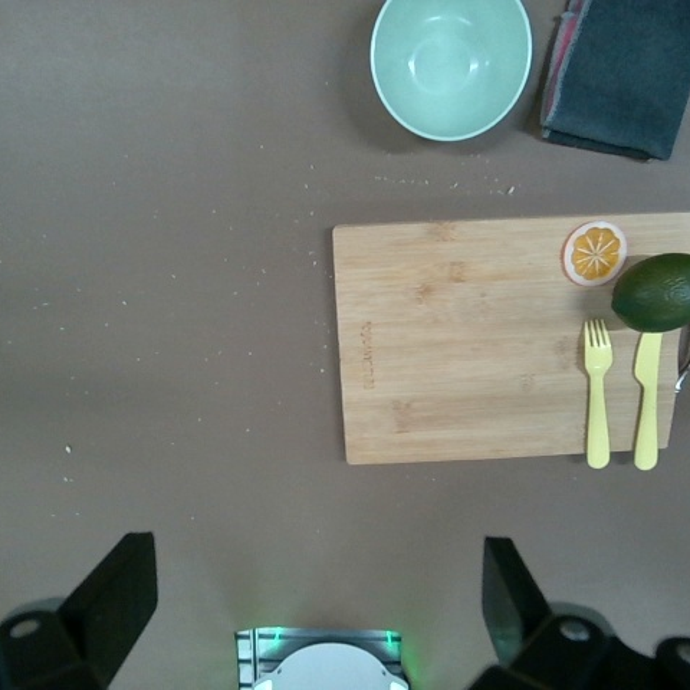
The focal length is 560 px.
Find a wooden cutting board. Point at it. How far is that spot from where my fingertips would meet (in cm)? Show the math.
Where the fingertips would meet: at (324, 549), depth ≈ 16.4 cm
Wooden cutting board: at (462, 312), depth ≈ 51.4 cm
Forward = object depth - fingertip depth = 51.4 - 16.4 = 35.0 cm
Right of the fingertips ≈ 10.4 cm
Down from the fingertips ≈ -9.2 cm
Total distance = √(forward² + right² + down²) = √(35.0² + 10.4² + (-9.2)²) = 37.7 cm
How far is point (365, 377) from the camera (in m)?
0.534
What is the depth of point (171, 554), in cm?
61.5
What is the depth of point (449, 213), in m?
0.499
